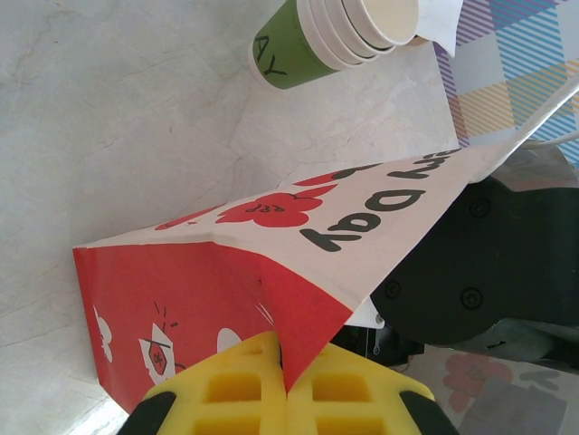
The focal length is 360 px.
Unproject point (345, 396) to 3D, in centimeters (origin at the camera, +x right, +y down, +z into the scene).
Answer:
(1.3, 3.7, 7.3)

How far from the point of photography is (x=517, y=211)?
0.320ft

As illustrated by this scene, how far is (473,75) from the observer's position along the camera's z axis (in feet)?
2.23

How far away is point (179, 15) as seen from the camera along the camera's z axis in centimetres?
33.2

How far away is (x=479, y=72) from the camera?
66.9 cm

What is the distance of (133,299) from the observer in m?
0.17

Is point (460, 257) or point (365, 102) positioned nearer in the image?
point (460, 257)

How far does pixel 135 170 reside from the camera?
0.30m

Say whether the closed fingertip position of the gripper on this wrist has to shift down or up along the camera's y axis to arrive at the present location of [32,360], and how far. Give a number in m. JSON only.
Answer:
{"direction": "down", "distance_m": 0.065}

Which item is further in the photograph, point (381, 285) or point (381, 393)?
point (381, 285)

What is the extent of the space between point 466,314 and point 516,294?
1.4 cm

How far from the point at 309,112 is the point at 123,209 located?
0.25 m

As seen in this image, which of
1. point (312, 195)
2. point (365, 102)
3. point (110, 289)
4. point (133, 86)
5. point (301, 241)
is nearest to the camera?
point (301, 241)

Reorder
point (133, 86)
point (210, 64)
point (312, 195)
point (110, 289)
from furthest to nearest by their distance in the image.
point (210, 64), point (133, 86), point (110, 289), point (312, 195)

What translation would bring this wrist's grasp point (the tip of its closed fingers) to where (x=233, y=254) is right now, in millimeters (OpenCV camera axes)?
(-15, -25, 5)

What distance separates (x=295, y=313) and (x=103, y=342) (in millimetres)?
220

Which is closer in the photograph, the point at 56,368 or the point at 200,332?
the point at 200,332

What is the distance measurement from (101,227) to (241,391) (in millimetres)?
252

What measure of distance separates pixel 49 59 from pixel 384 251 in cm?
30.1

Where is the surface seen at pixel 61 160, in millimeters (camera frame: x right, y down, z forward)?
(-169, -44, 267)

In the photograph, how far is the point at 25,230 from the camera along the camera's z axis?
251mm

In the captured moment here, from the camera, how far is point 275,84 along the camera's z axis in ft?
1.25

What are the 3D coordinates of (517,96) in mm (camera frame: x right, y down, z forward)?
(427, -223, 643)

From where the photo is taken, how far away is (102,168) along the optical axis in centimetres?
28.5

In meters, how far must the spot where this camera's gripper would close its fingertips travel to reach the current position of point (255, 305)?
0.01

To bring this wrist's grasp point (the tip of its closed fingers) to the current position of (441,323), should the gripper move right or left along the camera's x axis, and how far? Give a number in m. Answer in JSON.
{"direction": "right", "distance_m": 0.046}

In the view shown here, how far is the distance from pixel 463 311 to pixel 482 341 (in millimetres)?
12
